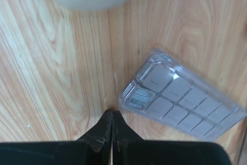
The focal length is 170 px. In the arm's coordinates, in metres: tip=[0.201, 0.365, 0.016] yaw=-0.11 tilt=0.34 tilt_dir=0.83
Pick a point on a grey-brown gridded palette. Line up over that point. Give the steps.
Grey-brown gridded palette: pixel (182, 105)
Spot straight below the gripper: (111, 111)
Gap right in the picture ~ 0.061 m
Gap up in the picture ~ 0.006 m
Picture right, in the arm's axes = (cos(yaw), sin(yaw)) = (cos(-0.11), sin(-0.11)) = (0.994, -0.110)
Picture up, in the arm's axes = (-sin(yaw), cos(yaw)) = (0.110, 0.994)
Move = gap right * picture right + gap up * picture up = 0.061 * (0.994, -0.110) + 0.006 * (0.110, 0.994) = (0.061, -0.001) m
Target = tip + move = (0.201, 0.365) + (0.061, -0.001) = (0.262, 0.364) m
Length of the move = sqrt(0.061**2 + (-0.001)**2) = 0.061 m
Lined up to begin with (within 0.02 m)? 0.061 >= 0.02, so no
